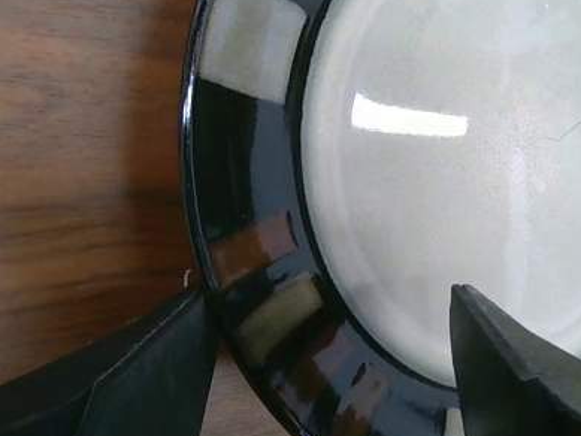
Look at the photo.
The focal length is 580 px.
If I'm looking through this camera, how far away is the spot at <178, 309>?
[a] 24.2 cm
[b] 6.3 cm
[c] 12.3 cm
[c] 12.3 cm
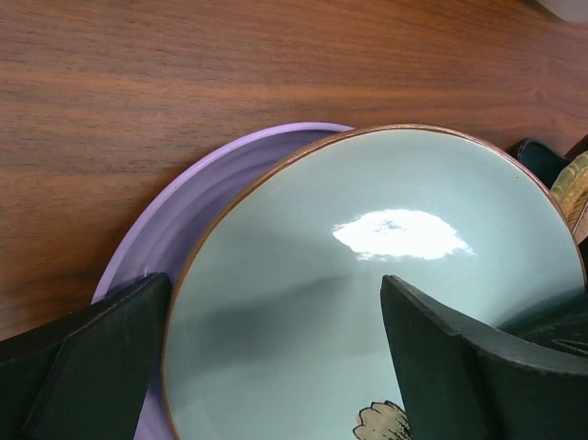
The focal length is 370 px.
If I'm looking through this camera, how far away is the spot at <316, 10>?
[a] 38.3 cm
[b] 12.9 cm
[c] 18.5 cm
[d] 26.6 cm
[c] 18.5 cm
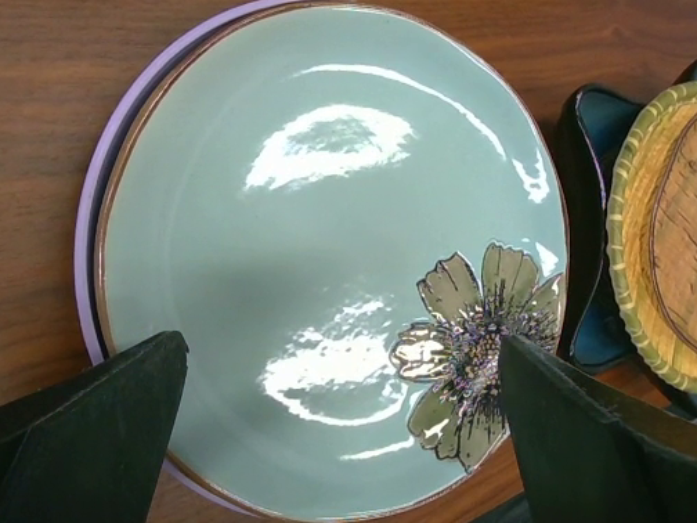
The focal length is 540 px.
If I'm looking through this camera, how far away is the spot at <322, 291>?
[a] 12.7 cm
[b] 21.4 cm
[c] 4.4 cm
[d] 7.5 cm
[b] 21.4 cm
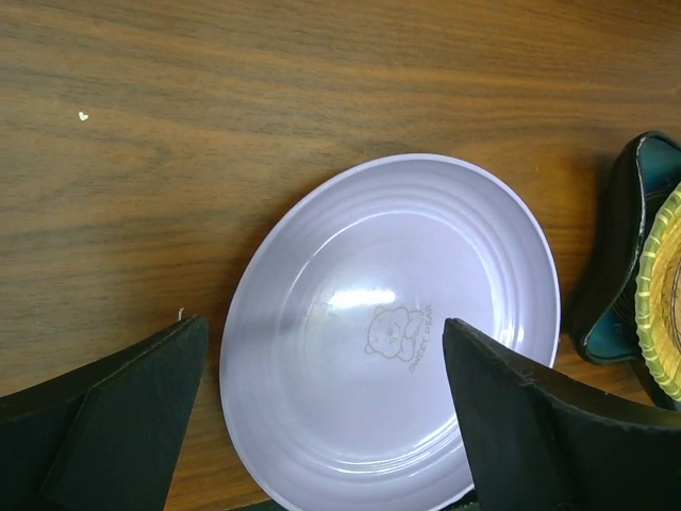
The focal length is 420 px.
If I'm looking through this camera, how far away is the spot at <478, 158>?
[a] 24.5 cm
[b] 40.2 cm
[a] 24.5 cm
